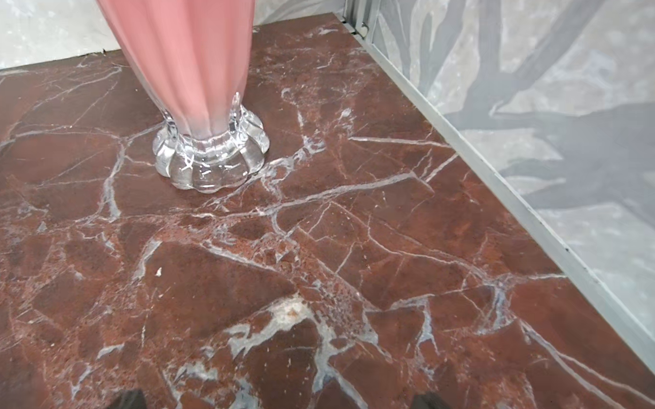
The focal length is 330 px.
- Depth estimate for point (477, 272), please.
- Roughly 22.8 centimetres
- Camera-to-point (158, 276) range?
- Roughly 19.4 centimetres
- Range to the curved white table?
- No curved white table in this image
